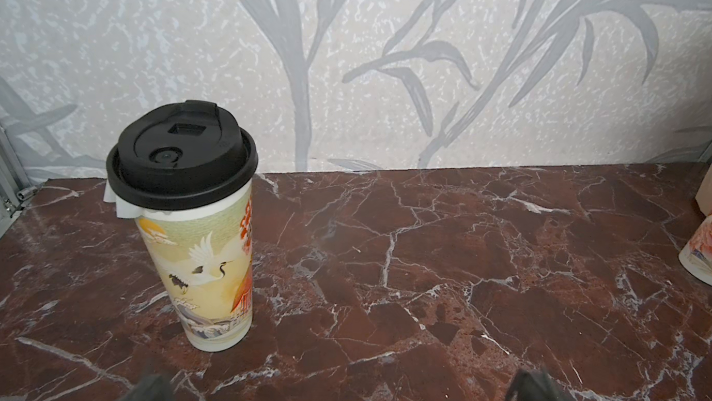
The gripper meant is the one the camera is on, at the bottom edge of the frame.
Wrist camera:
Which way is the black lid @ 184,156 from the fingertips, left or right, and how far? Report lengths in cm.
Answer:
9.3 to the left
For the tool to point directly at the black lid @ 184,156, does it move up or down in the camera picture?
Answer:
up
